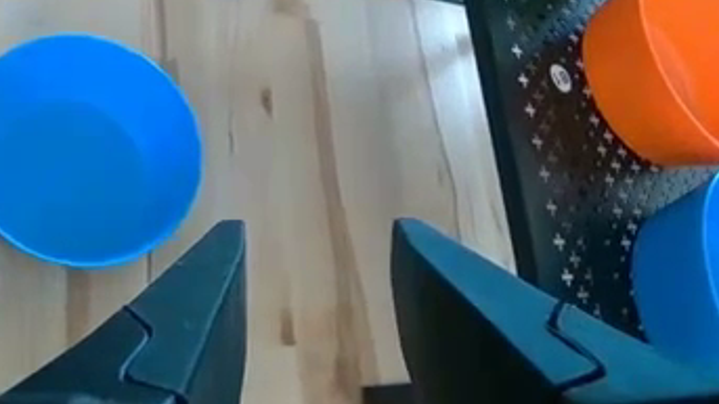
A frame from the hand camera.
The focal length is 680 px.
Q: Out of the surface at (642,361) and the surface at (594,160), which one is the farther away? Reply in plain English.
A: The surface at (594,160) is farther.
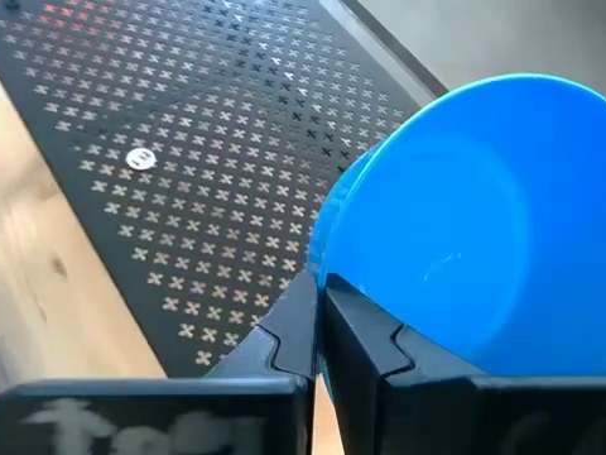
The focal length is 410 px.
Q: Out of the surface at (61,279) and the surface at (244,258), which one is the farther away? Reply in plain English.
A: The surface at (61,279) is farther.
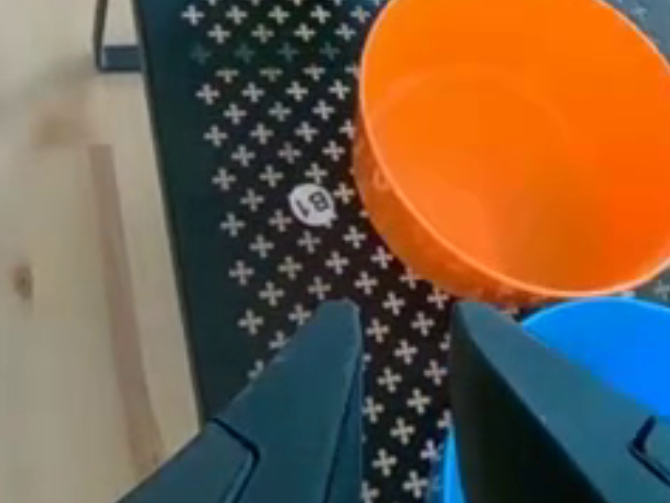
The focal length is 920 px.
Q: Out of the surface at (448,252) and the surface at (357,377), which one is the farther away? Reply in plain English.
A: The surface at (448,252) is farther.
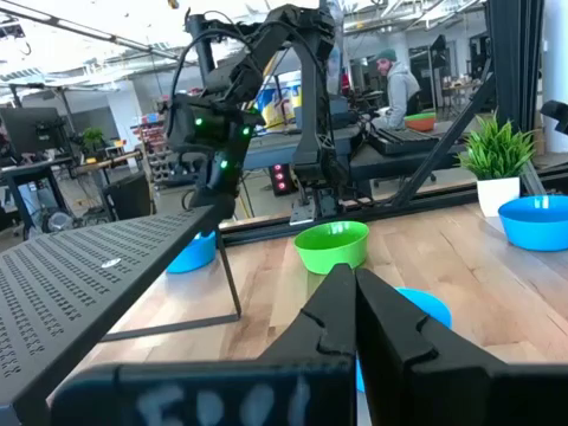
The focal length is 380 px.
Q: Out of the surface at (327,283) and the surface at (533,217), which one is the farther away? Reply in plain English.
A: The surface at (533,217) is farther.
